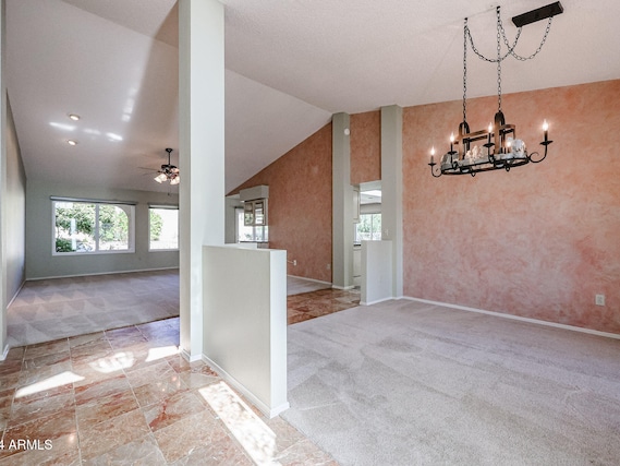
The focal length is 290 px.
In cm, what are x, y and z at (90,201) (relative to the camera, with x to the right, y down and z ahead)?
(-560, -81, 769)

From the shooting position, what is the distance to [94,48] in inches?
140

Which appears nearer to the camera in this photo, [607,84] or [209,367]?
[209,367]

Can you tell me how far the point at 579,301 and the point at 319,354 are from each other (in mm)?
3186

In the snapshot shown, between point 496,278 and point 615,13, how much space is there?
9.75 ft

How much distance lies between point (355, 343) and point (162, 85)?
438 cm

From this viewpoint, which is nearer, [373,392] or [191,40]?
[373,392]

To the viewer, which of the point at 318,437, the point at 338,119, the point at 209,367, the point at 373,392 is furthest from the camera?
the point at 338,119

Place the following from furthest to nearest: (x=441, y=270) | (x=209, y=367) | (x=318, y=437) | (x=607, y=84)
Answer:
(x=441, y=270) > (x=607, y=84) > (x=209, y=367) > (x=318, y=437)

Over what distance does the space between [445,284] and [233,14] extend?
4.43 metres

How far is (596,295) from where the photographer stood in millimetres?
3207

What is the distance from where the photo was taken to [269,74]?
417cm

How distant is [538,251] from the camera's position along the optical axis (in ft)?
11.7

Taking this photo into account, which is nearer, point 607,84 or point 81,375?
point 81,375

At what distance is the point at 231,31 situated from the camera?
319cm

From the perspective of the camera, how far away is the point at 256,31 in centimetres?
316

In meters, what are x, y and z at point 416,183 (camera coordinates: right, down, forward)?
(1.79, -0.82, 4.75)

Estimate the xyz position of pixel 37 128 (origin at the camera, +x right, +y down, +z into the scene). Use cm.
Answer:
(-449, -173, 500)

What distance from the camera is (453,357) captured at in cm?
264

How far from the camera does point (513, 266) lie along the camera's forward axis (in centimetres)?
379

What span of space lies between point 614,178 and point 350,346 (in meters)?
3.47

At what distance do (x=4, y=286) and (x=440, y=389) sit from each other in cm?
383

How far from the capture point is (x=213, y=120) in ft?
8.94
